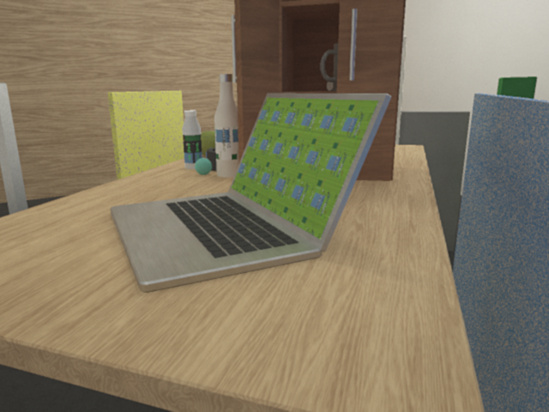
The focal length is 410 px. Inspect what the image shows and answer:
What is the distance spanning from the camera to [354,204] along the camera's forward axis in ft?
2.408

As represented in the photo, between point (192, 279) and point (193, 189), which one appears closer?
point (192, 279)

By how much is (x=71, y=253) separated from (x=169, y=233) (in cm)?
12.6

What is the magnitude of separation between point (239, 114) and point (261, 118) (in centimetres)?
9.4

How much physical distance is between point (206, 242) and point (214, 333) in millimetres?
185

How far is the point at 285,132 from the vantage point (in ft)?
2.174

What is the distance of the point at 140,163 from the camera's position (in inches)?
101.94

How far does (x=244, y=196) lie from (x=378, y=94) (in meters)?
0.298

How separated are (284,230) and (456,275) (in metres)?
1.079

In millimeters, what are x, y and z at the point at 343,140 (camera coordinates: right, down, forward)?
(87, -83, 530)

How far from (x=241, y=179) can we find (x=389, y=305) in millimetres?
410

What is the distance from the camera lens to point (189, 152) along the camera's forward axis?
3.477 ft

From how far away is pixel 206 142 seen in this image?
122.6 cm

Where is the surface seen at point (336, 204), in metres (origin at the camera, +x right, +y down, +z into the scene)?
(0.074, -0.002, 0.503)

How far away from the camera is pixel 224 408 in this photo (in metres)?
0.286

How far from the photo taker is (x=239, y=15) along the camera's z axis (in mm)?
777

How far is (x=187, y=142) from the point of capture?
1054 millimetres

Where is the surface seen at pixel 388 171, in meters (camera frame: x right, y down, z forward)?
(0.242, -0.074, 0.899)

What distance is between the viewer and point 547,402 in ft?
1.827
